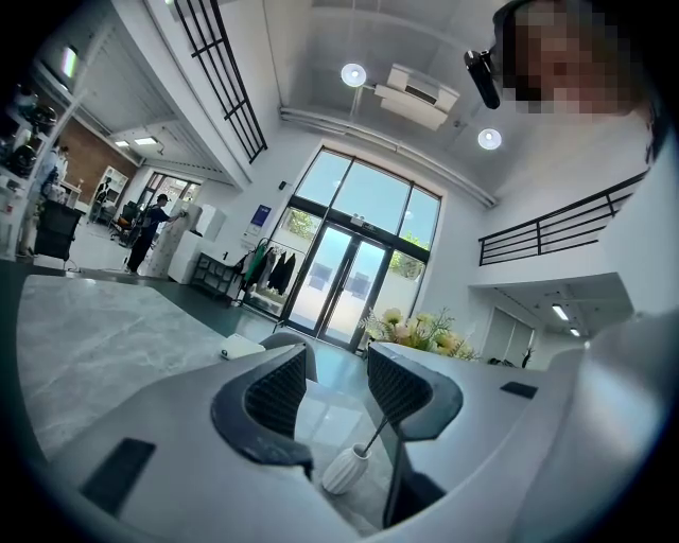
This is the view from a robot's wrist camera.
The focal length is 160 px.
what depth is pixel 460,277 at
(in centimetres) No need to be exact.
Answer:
352
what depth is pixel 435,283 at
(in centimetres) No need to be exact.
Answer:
344
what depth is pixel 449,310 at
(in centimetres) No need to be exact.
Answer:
340
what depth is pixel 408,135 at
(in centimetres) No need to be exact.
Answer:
357
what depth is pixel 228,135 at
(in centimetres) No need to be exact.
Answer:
203
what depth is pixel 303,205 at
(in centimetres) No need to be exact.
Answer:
361
